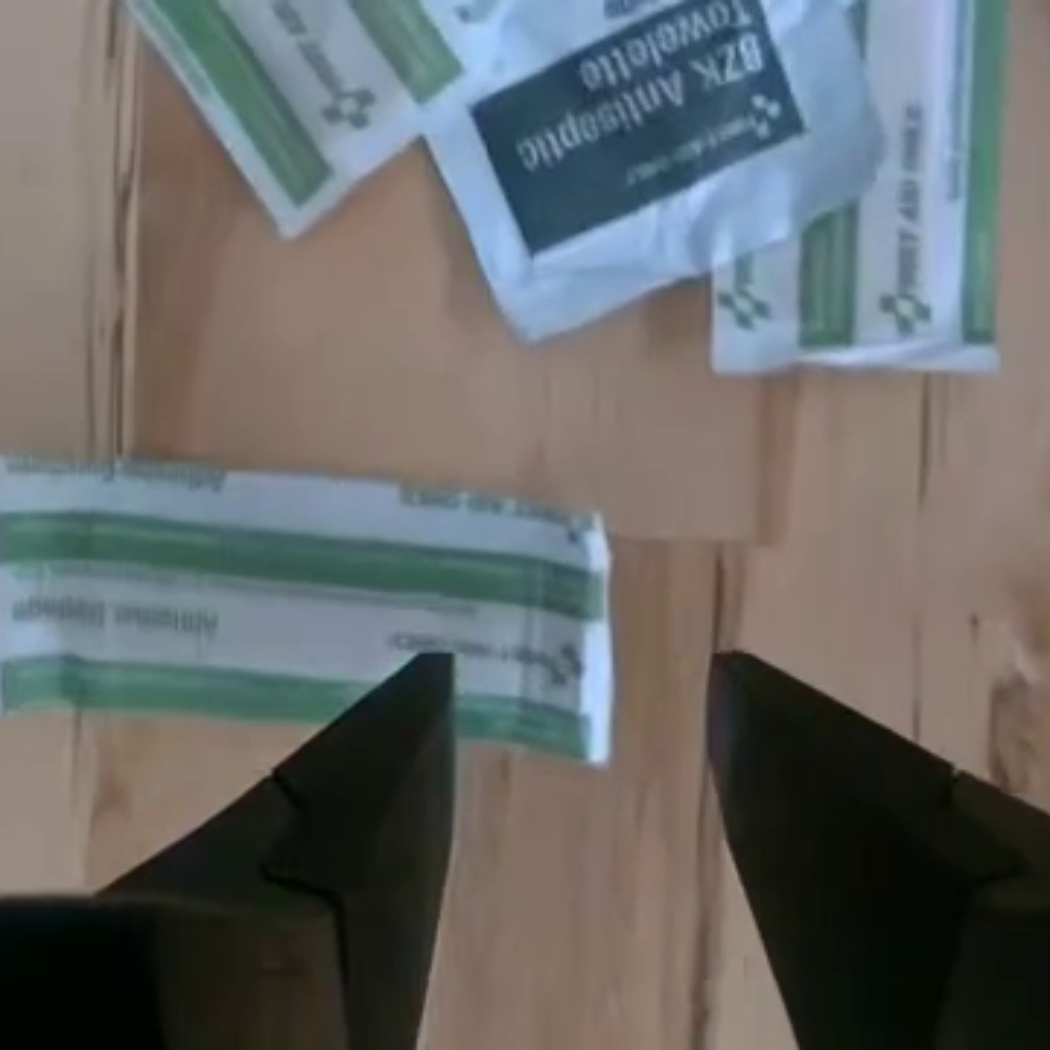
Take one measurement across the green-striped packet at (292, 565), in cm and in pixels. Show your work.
True size: about 3.5 cm
Opposite edges: (279, 722), (300, 472)
Apparent size = sqrt((300 - 279)^2 + (722 - 472)^2) = 251 px
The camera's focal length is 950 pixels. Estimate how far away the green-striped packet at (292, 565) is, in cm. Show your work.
Depth = focal length * true size / apparent size = 950 * 3.5 / 251 = 13.2 cm
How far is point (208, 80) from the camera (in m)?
0.119
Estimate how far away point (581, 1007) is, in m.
0.139
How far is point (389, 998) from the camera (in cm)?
7.3
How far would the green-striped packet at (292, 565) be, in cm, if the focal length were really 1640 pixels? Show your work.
Depth = focal length * true size / apparent size = 1640 * 3.5 / 251 = 22.9 cm
